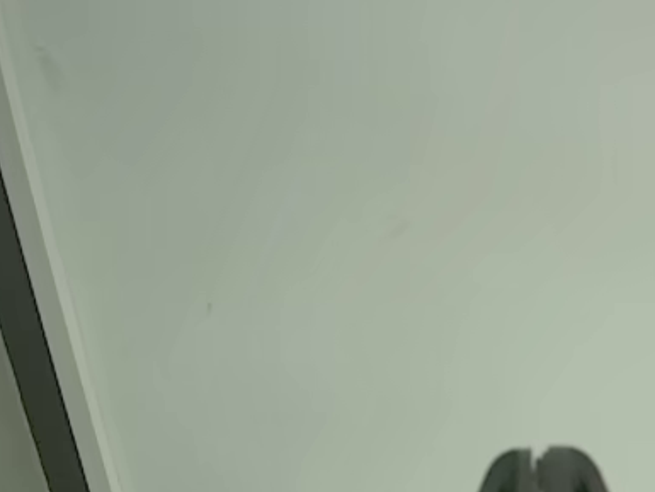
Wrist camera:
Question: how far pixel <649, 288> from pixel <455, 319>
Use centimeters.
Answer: 17.0 cm

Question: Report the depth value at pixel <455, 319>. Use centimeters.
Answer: 72.9 cm

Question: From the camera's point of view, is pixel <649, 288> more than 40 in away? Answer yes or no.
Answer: No

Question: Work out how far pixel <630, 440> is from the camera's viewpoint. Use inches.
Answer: 28.3 in

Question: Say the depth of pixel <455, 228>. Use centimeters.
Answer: 70.6 cm

